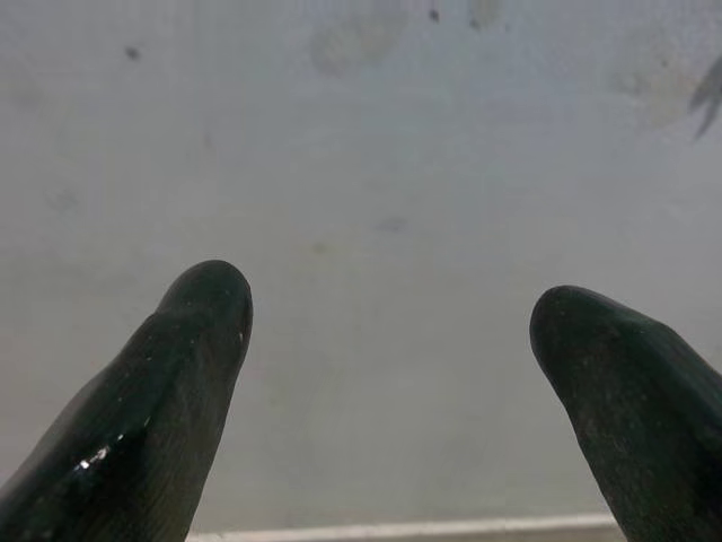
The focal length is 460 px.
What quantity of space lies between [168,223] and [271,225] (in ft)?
0.311

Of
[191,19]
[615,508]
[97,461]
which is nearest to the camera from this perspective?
[97,461]

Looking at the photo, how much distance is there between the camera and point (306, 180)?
1.381 feet

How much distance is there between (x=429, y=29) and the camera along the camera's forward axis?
366 millimetres

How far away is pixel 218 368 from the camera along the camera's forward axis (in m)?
0.079

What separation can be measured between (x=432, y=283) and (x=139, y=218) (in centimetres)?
30.1

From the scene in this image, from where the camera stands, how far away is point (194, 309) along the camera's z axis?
7.9 cm

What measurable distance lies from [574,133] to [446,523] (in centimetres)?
68.8

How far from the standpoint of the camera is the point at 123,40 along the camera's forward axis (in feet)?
1.126

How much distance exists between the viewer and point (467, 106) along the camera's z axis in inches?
15.87

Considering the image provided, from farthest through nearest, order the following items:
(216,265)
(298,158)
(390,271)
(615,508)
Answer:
(390,271), (298,158), (216,265), (615,508)

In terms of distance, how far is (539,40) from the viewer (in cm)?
38.2

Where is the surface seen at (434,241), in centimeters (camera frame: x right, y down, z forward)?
(7.1, -3.2, 47.4)

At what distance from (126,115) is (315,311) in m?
0.257

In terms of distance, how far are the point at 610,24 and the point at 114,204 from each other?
1.511 ft

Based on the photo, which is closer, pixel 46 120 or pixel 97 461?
pixel 97 461

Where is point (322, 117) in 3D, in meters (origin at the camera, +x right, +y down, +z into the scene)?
(-0.038, -0.133, 0.392)

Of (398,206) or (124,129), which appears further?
(398,206)

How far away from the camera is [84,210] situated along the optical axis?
16.24 inches

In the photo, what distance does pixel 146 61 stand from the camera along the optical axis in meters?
0.353

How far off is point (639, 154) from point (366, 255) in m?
0.289

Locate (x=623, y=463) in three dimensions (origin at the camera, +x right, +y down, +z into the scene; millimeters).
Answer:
(40, 30, 72)

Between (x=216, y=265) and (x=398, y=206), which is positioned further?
(x=398, y=206)
